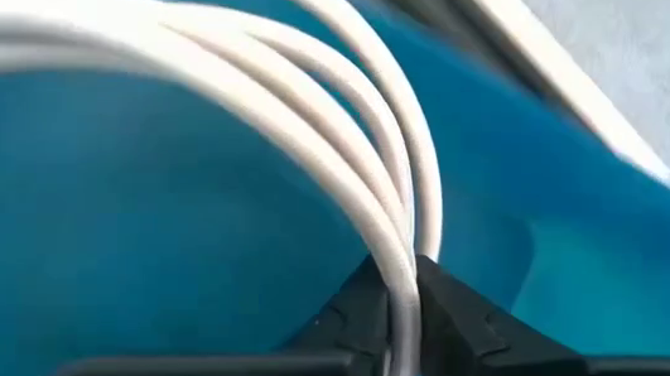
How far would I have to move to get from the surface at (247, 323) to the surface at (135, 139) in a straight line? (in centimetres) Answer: Roughly 7.9 cm in a straight line.
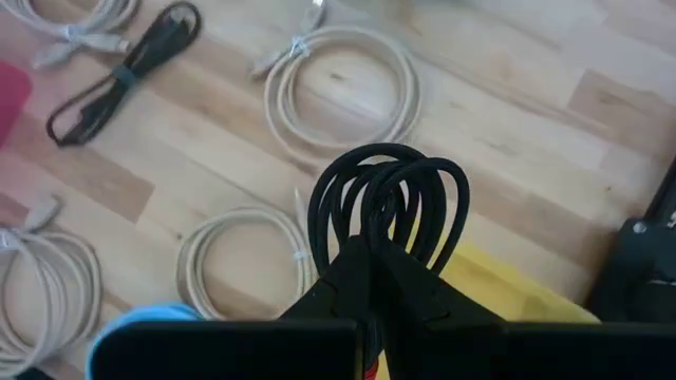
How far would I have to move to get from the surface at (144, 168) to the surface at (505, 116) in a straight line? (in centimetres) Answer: Roughly 37.9 cm in a straight line.
